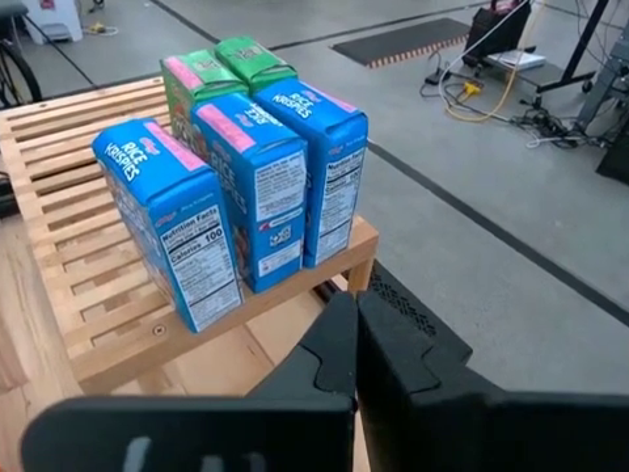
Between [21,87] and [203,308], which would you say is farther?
[21,87]

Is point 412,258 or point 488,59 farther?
point 488,59

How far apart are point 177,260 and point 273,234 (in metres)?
0.069

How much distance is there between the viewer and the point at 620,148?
224.4 centimetres

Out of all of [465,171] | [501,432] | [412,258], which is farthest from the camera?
[465,171]

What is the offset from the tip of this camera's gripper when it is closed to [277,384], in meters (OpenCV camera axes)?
(-0.015, 0.002, -0.049)

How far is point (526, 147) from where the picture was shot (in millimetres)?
2487

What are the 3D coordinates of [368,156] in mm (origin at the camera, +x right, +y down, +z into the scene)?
(299, -436, 2337)

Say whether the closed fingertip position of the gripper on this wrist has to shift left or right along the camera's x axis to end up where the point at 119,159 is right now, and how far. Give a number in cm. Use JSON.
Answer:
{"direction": "left", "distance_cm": 11.2}

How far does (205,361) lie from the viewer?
1.504 ft

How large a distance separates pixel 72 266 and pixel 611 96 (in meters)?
3.071

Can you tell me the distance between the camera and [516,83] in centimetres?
304.5

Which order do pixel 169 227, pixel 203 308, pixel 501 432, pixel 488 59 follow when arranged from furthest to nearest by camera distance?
pixel 488 59 > pixel 203 308 > pixel 169 227 > pixel 501 432

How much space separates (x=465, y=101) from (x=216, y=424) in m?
3.183

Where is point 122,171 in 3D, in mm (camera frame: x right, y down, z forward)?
(-99, -34, 217)

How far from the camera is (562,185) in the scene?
7.306ft

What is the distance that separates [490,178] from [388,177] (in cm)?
54.6

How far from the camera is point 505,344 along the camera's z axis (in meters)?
1.493

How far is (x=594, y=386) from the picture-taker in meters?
1.389

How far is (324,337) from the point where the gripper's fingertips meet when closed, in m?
0.033

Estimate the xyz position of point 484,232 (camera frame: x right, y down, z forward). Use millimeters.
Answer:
(767, -15, 1915)

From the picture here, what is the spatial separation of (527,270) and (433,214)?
18.60 inches

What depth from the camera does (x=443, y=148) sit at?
2428 mm

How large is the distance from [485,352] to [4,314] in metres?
1.405

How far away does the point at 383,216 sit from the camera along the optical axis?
196.7cm

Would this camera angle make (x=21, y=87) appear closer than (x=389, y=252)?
Yes

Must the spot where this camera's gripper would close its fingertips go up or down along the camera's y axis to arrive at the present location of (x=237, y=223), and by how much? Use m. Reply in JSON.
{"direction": "up", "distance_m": 0.027}
